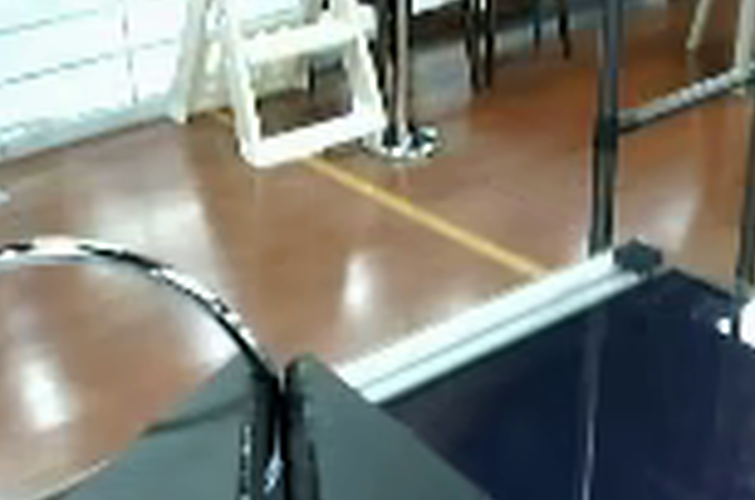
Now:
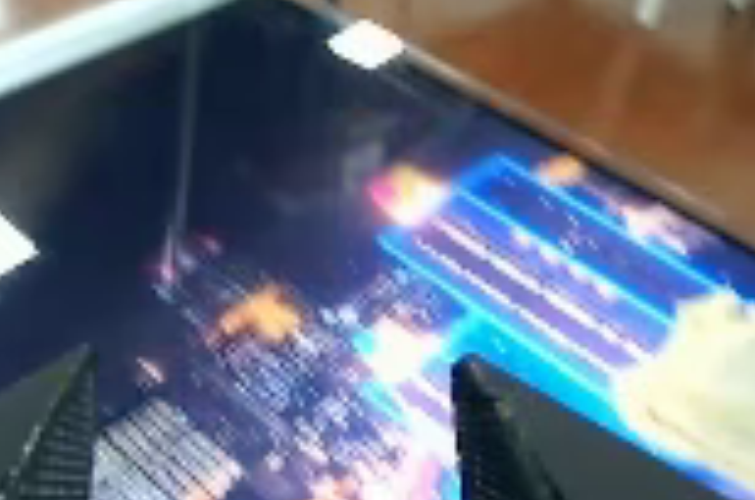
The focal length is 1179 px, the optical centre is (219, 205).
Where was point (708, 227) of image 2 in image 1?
out of view
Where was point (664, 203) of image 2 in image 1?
out of view
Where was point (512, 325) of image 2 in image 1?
out of view
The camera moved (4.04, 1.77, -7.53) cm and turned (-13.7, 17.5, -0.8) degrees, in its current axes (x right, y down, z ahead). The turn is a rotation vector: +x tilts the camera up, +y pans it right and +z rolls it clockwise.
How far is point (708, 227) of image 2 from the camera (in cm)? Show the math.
Same point in image 1: out of view, so can't triangulate
Depth by eye: about 105.9 cm
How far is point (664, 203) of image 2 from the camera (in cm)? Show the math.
Same point in image 1: out of view, so can't triangulate
Depth by eye: about 108.8 cm
